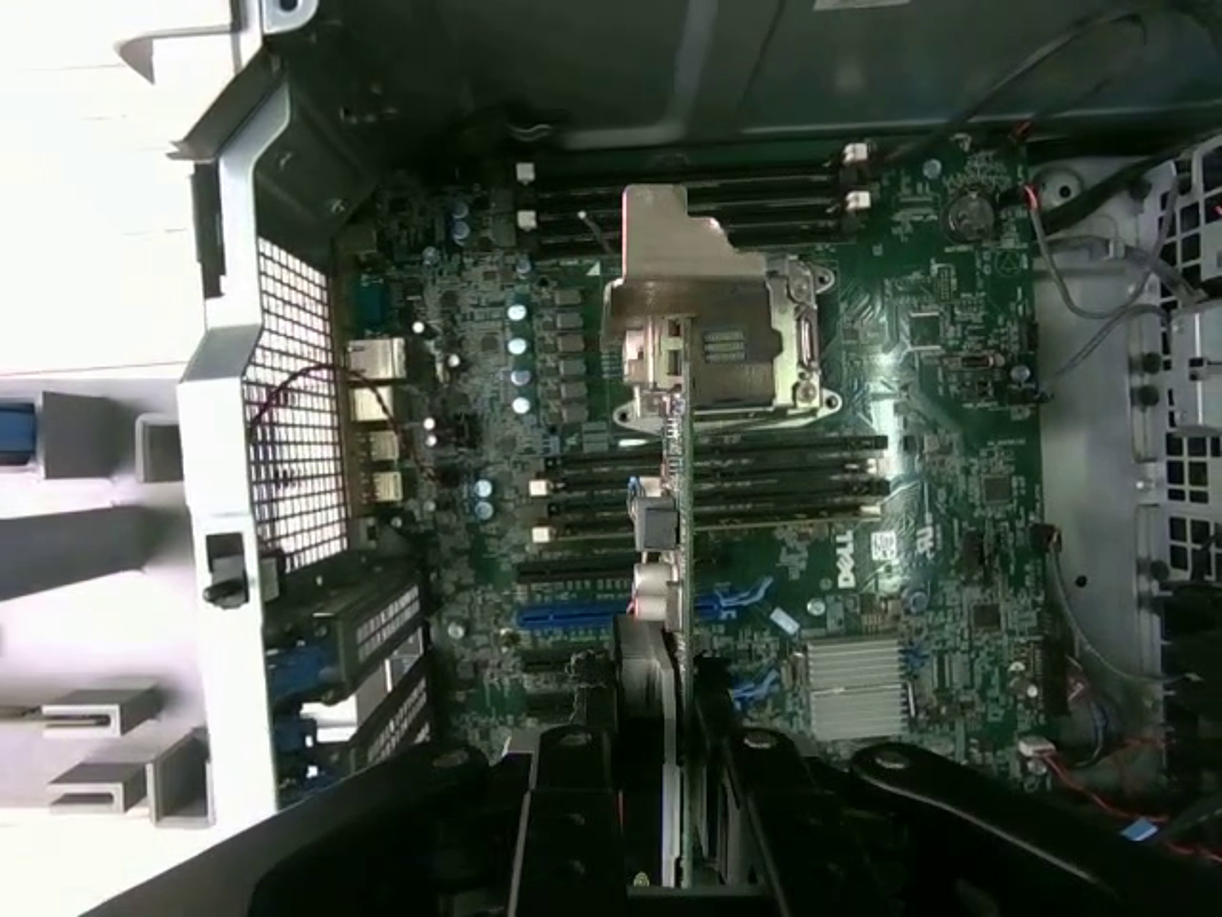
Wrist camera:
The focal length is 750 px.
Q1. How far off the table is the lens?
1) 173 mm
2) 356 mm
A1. 2)

